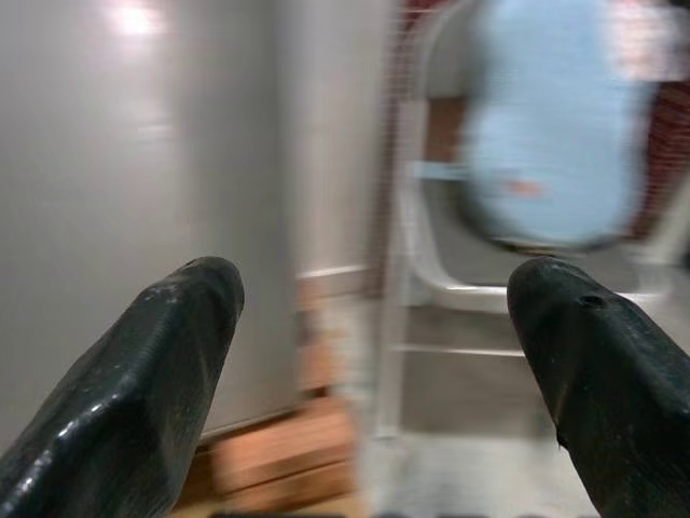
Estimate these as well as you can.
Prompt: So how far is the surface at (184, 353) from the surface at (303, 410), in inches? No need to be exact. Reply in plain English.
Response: Roughly 30 inches.

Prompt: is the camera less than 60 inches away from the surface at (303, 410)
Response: yes

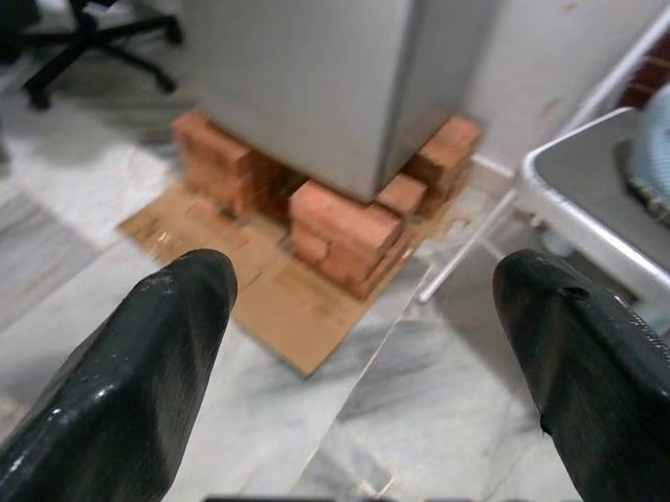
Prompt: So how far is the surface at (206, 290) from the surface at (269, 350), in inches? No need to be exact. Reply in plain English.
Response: Roughly 31 inches.

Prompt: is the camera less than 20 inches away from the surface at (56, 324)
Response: no

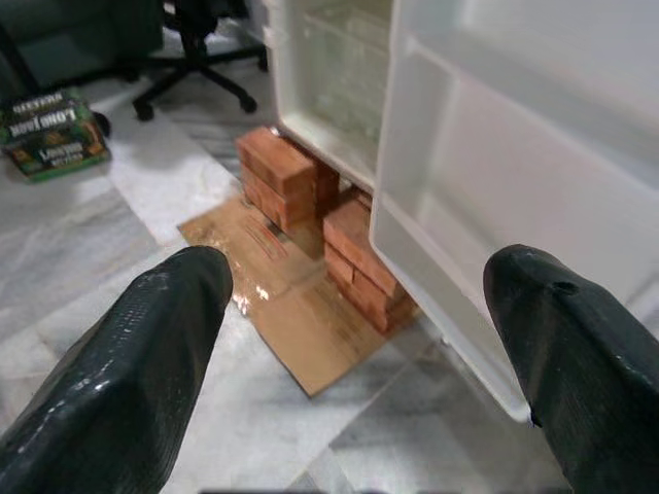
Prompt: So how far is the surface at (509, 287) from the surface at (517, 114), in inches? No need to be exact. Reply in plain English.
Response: Roughly 12 inches.

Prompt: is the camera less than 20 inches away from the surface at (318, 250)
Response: no

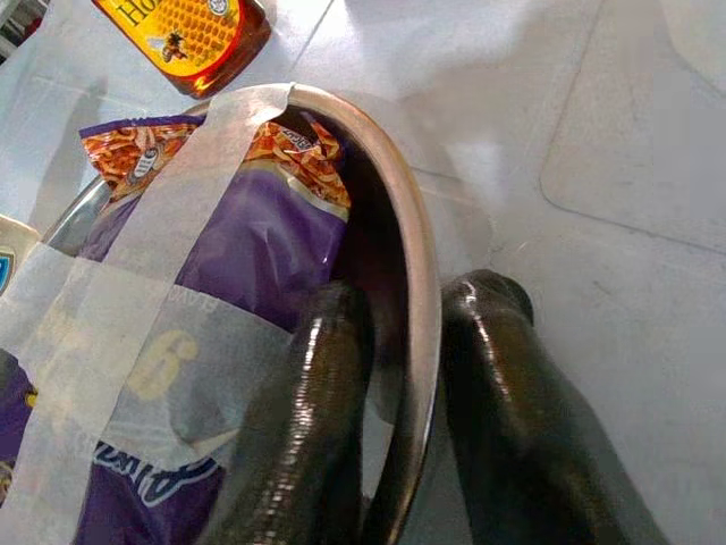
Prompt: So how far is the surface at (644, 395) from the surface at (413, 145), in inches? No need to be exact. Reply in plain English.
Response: Roughly 4 inches.

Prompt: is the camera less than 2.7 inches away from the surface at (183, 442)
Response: no

